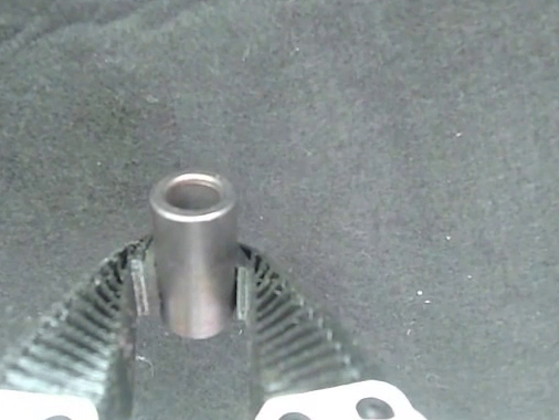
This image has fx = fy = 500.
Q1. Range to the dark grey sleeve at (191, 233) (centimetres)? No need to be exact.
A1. ~10 cm.

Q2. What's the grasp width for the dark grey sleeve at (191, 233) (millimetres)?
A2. ~20 mm.

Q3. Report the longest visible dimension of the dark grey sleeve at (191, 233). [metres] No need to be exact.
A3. ~0.04 m.

